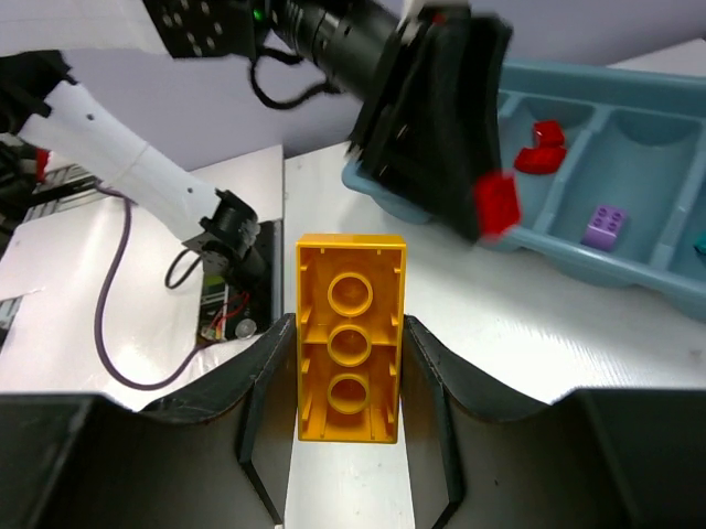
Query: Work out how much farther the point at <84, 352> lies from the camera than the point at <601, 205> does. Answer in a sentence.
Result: The depth offset of the point at <84, 352> relative to the point at <601, 205> is 133 millimetres.
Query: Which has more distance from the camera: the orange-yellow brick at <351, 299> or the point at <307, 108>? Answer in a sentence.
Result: Of the point at <307, 108> and the orange-yellow brick at <351, 299>, the one sitting further away is the point at <307, 108>.
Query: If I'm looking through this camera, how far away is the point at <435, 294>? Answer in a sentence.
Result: Seen from the camera, the point at <435, 294> lies at a depth of 545 millimetres.
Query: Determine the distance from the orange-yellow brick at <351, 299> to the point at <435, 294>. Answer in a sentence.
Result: The point at <435, 294> lies at a distance from the orange-yellow brick at <351, 299> of about 430 millimetres.
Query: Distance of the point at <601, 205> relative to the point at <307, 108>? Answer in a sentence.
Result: The point at <307, 108> and the point at <601, 205> are 483 millimetres apart.
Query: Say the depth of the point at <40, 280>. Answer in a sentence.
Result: The distance from the camera to the point at <40, 280> is 782 millimetres.
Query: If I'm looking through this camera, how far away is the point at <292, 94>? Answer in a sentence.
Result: The point at <292, 94> appears at a camera distance of 721 millimetres.
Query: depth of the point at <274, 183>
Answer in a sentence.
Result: The distance from the camera to the point at <274, 183> is 746 millimetres.
